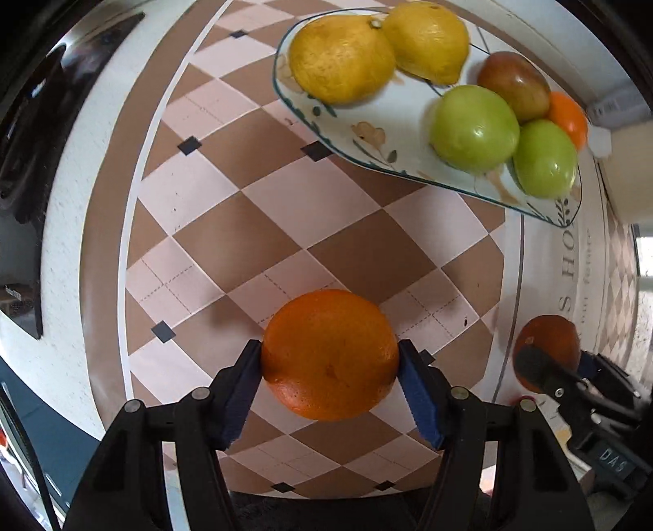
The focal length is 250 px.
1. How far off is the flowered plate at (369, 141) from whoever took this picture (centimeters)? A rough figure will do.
13 cm, roughly.
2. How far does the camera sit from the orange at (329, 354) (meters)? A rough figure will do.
Depth: 0.08 m.
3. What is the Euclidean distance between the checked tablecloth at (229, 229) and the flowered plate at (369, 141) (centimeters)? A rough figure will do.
~9 cm
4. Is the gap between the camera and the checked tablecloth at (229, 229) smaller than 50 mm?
no
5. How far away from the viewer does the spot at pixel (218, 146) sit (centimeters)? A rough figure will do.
Roughly 12 cm from the viewpoint.
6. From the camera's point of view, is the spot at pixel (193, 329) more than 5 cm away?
yes
